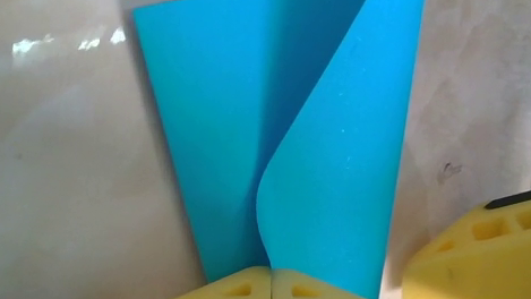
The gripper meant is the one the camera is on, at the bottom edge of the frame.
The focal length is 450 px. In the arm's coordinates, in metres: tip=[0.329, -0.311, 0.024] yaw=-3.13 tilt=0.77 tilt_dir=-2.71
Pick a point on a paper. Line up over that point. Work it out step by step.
Paper: pixel (280, 77)
Spot straight below the gripper: (251, 277)
Gap right in the image ≈ 0.004 m
Gap up in the image ≈ 0.045 m
Image right, in the arm's axes = (cos(yaw), sin(yaw)) = (cos(-3.13), sin(-3.13)) = (-1.000, -0.012)
Image up, in the arm's axes = (-sin(yaw), cos(yaw)) = (0.012, -1.000)
Move = gap right · image right + gap up · image up = 0.004 · (-1.000, -0.012) + 0.045 · (0.012, -1.000) = (-0.003, -0.045) m
New position = tip + move = (0.329, -0.311) + (-0.003, -0.045) = (0.326, -0.356) m
Length of the move = √((-0.003)² + (-0.045)²) = 0.045 m
Already lined up (within 0.02 m)? 0.045 ≥ 0.02, so no
